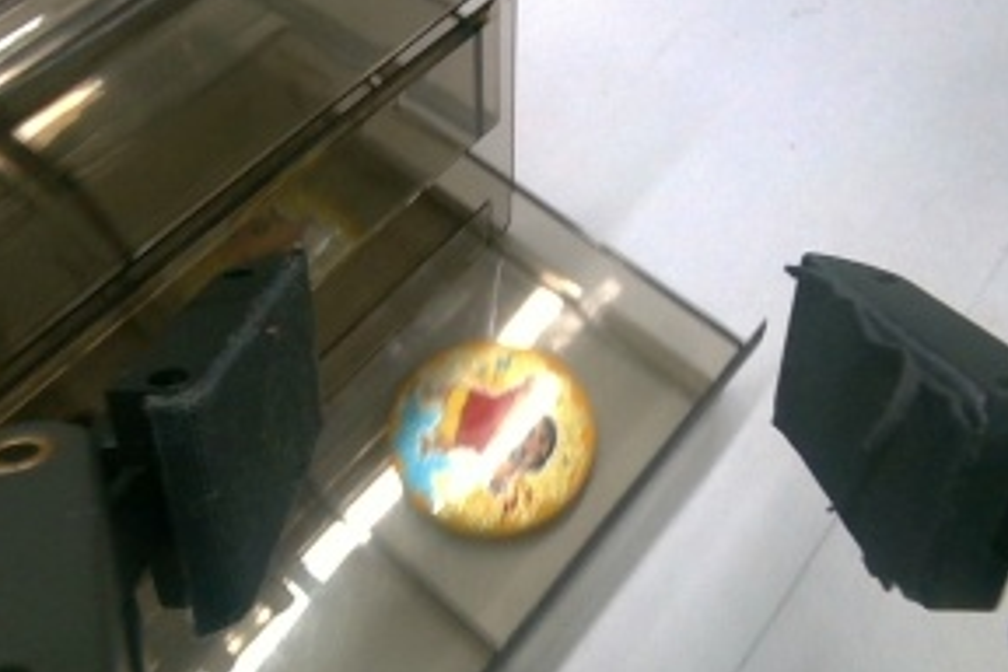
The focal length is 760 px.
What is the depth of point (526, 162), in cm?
20.6
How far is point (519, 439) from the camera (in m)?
0.16
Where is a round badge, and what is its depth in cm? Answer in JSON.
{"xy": [491, 414], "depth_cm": 16.4}
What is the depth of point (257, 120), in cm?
11.0
